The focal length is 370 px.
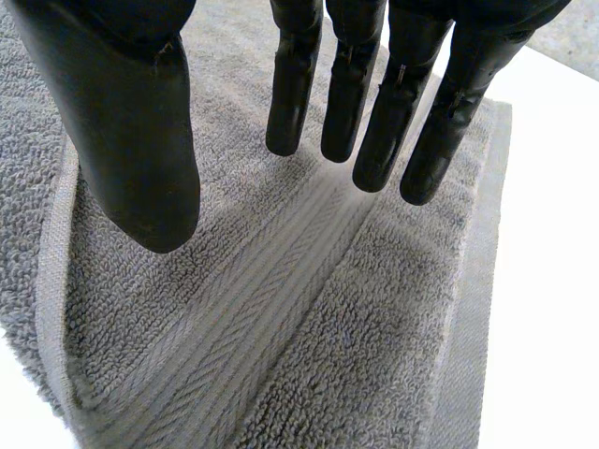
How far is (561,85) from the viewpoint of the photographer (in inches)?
19.70

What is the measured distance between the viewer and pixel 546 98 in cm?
44.0

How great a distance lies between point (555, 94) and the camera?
0.47 metres

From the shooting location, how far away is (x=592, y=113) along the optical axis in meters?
0.46

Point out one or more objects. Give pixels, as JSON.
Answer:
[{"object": "towel", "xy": [263, 327]}]

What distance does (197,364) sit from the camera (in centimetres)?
13.1

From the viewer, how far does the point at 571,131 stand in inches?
15.52
